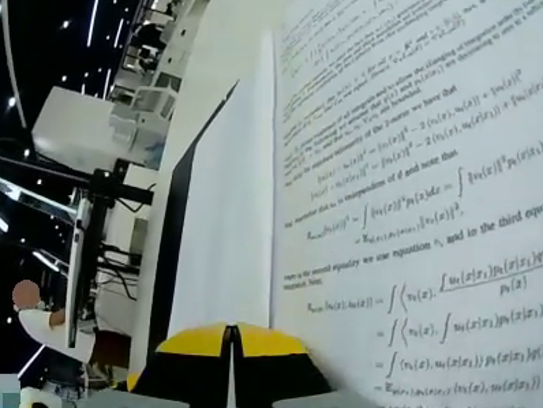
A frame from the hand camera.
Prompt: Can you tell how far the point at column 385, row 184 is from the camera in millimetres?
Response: 85

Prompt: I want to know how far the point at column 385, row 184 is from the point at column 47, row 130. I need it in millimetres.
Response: 4814

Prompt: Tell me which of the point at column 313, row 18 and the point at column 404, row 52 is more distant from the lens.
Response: point at column 313, row 18

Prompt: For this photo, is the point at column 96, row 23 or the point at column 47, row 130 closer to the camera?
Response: point at column 47, row 130

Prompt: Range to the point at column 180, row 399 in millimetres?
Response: 58

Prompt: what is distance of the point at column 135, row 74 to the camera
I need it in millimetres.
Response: 4613

